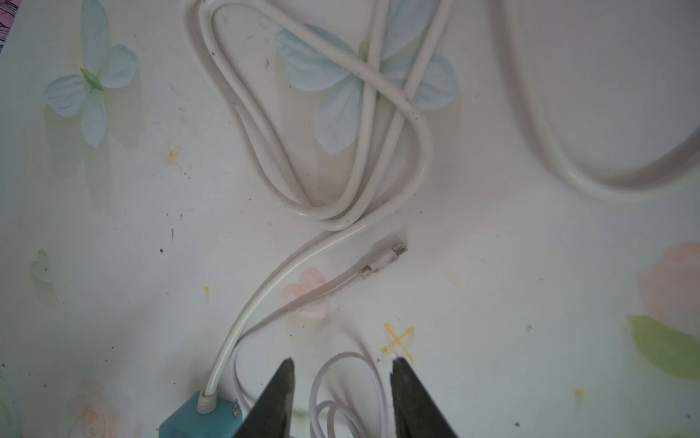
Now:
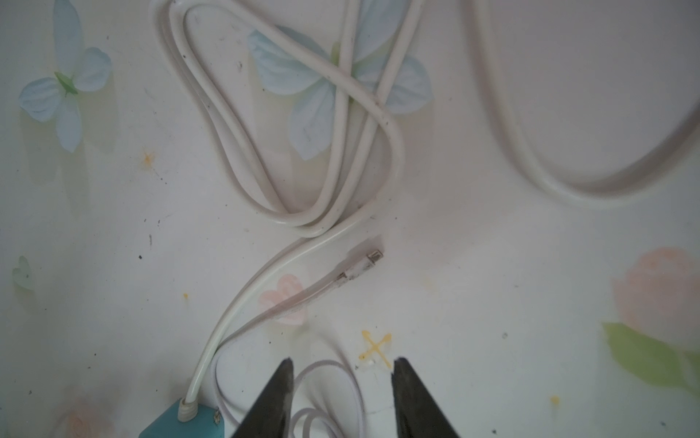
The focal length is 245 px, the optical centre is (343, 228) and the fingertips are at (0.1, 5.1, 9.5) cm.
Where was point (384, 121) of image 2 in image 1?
[413, 116]
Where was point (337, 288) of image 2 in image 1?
[361, 281]
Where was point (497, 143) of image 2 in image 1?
[524, 138]
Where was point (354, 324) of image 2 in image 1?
[377, 316]
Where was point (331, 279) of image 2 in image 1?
[355, 271]
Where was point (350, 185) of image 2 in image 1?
[376, 179]
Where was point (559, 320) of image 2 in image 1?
[583, 313]
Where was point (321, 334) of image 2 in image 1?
[342, 327]
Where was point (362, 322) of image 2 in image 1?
[384, 315]
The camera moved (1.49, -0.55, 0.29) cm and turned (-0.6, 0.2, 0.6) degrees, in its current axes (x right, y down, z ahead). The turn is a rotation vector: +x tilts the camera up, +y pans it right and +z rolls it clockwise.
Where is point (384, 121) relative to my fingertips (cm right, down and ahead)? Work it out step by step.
Same point in image 1: (413, 116)
Lens distortion: small
Without the rotation = (413, 116) rotated by (0.6, -0.2, -0.6) degrees = (411, 112)
Shift in x = 411 - 384 = 27 px
Pixels from centre = 411 - 343 = 68 px
Depth = (focal length * move right - pixels from centre * move ahead) / shift = (245 * 1.49 - 68 * 0.29) / 27 = (365.05 - 19.72) / 27 = 345.33 / 27 = 12.8 cm
Right of the camera: about 2.1 cm
Down from the camera: about -5.2 cm
From the fingertips = (right, down, depth) - fingertips = (2.1, -5.2, 12.8) - (0.1, 5.1, 9.5) = (2.0, -10.3, 3.3) cm
If I closed now, would that point be between the fingertips? no
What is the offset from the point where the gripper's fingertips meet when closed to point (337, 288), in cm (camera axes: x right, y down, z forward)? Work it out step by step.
Same point in image 1: (361, 281)
Lens distortion: small
Without the rotation = (361, 281) rotated by (0.6, -0.2, -0.6) degrees = (361, 278)
Shift in x = 361 - 337 = 24 px
Pixels from centre = 361 - 343 = 18 px
Depth = (focal length * move right - pixels from centre * move ahead) / shift = (245 * 1.49 - 18 * 0.29) / 24 = (365.05 - 5.22) / 24 = 359.83 / 24 = 15.0 cm
Right of the camera: about -0.4 cm
Down from the camera: about 3.4 cm
From the fingertips = (right, down, depth) - fingertips = (-0.4, 3.4, 15.0) - (0.1, 5.1, 9.5) = (-0.5, -1.7, 5.5) cm
If I closed now, would that point be between the fingertips? no
